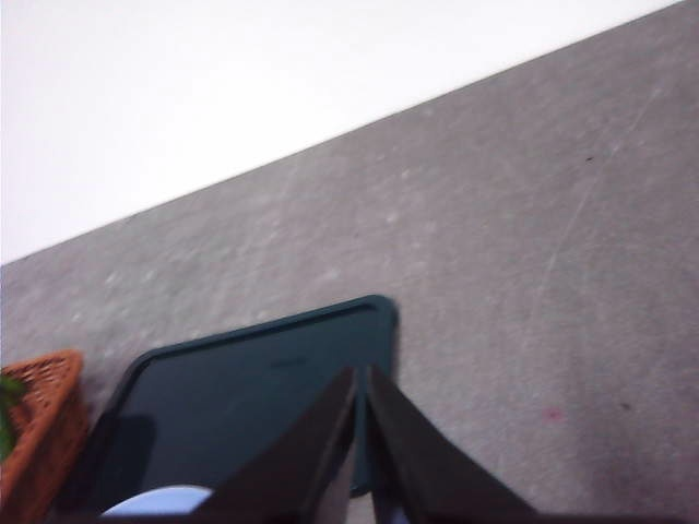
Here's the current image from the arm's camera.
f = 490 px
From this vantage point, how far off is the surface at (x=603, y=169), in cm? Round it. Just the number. 42
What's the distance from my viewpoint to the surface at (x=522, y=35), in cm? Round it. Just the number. 64
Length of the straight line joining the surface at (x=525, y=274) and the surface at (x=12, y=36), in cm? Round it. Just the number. 72
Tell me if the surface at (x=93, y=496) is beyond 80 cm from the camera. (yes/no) No.
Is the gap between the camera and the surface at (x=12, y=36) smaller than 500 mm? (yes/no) No.
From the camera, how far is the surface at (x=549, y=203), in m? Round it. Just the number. 0.41
